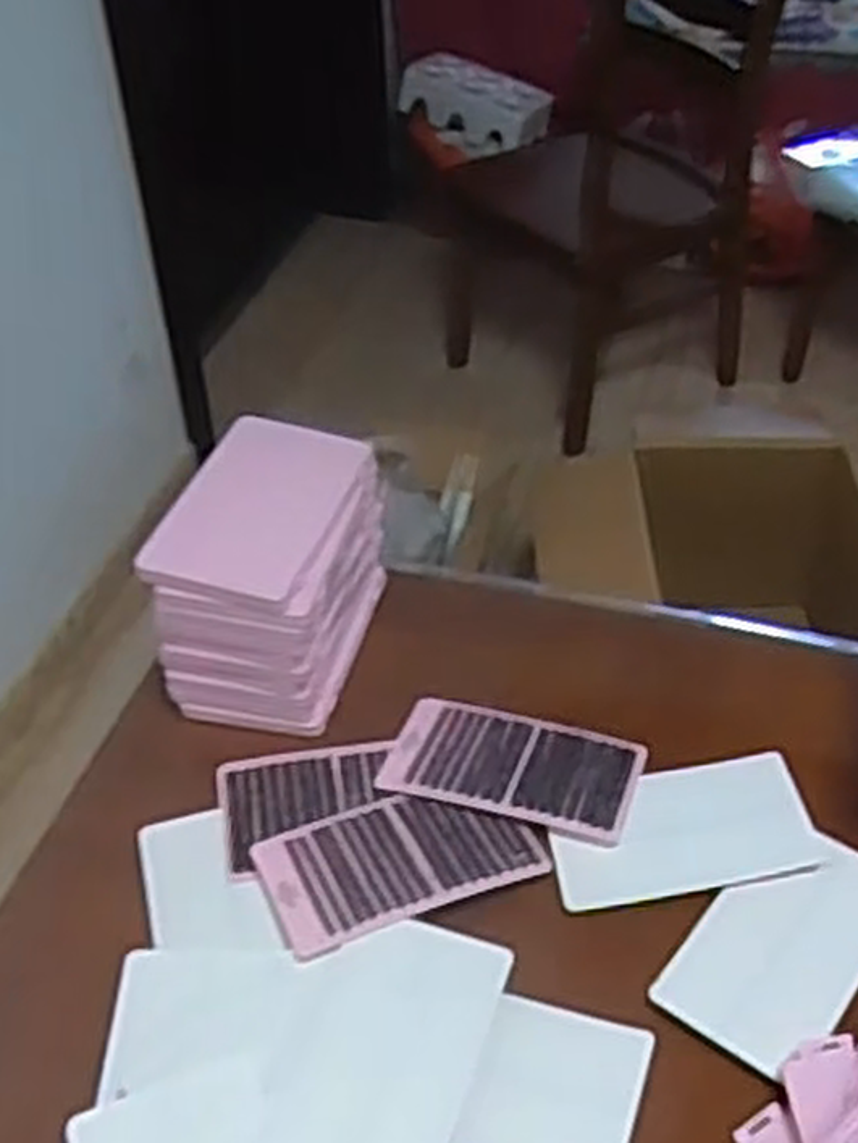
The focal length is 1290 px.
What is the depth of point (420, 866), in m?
0.836
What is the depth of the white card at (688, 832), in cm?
87.5
